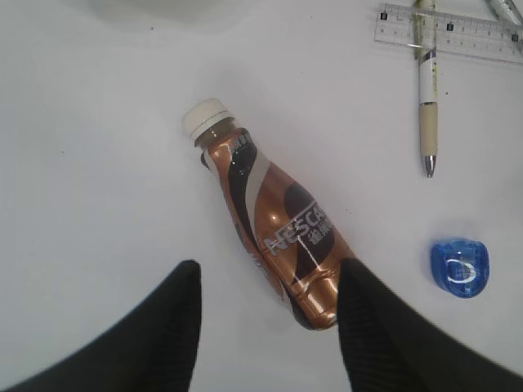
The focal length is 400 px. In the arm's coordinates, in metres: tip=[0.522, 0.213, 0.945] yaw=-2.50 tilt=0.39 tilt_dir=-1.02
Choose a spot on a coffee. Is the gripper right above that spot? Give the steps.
Coffee: pixel (273, 241)
Spot straight below the gripper: (258, 237)
Offset right in the picture ≈ 0.008 m
Offset up in the picture ≈ -0.002 m
Picture right, in the arm's axes = (cos(yaw), sin(yaw)) = (cos(-2.50), sin(-2.50)) = (-0.801, -0.598)
Picture up, in the arm's axes = (-sin(yaw), cos(yaw)) = (0.598, -0.801)
Move = offset right * picture right + offset up * picture up = 0.008 * (-0.801, -0.598) + (-0.002) * (0.598, -0.801) = (-0.008, -0.003) m
Target = tip + move = (0.522, 0.213) + (-0.008, -0.003) = (0.514, 0.210) m
Distance to move = sqrt((-0.008)^2 + (-0.003)^2) = 0.009 m
Lined up (within 0.02 m)? 0.009 < 0.02, so yes
